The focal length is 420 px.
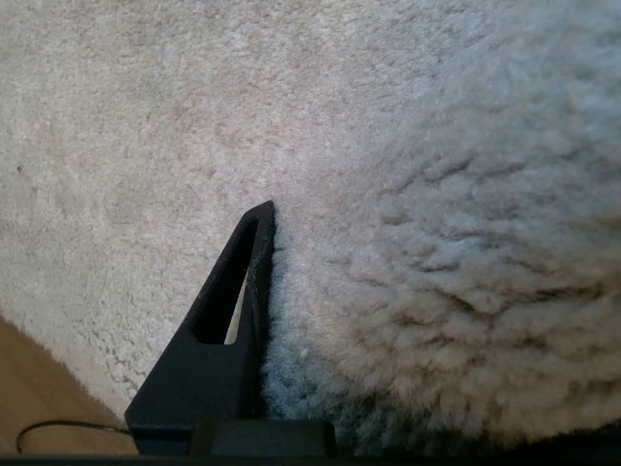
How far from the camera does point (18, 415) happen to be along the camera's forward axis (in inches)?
26.55

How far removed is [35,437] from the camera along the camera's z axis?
0.726 metres

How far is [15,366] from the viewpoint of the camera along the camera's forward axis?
575 millimetres

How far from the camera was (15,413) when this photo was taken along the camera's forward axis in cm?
67.2
